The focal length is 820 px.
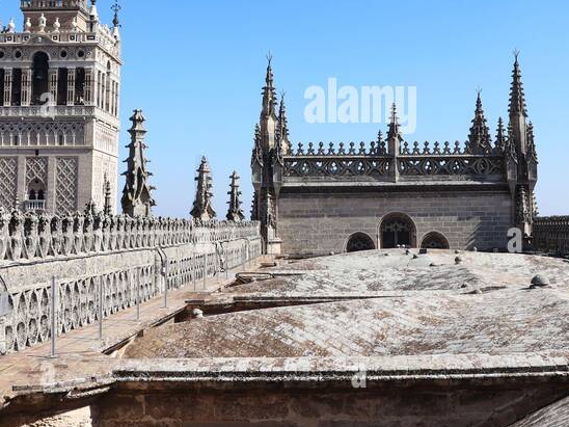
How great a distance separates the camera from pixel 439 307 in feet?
47.6

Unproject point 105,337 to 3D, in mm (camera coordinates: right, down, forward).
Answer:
(-2345, 1618, 11257)

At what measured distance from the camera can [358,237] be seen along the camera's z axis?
128ft

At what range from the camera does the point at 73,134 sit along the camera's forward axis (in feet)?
252

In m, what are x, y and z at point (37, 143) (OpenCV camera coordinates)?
(-22.46, -6.49, 77.22)

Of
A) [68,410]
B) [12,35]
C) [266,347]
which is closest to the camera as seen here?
[68,410]

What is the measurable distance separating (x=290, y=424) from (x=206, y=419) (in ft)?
2.76

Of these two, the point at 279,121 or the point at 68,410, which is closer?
the point at 68,410

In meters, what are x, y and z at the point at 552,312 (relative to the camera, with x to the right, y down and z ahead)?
(4.00, 1.47, 12.00)

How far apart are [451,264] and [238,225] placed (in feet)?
36.2

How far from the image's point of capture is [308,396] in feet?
27.5

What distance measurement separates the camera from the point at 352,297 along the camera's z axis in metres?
15.1

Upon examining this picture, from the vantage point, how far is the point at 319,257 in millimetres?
32592

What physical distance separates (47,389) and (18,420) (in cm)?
35

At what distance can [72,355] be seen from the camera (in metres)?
9.65

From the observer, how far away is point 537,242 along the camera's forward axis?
39.6 m

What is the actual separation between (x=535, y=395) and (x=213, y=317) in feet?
23.5

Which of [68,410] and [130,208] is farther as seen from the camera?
[130,208]

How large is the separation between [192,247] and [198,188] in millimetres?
10302

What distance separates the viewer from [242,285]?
67.1 feet

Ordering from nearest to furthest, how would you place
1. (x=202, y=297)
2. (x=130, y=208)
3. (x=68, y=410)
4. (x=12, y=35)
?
(x=68, y=410), (x=202, y=297), (x=130, y=208), (x=12, y=35)

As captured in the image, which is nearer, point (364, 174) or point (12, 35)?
point (364, 174)

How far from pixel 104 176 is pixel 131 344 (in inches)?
2769
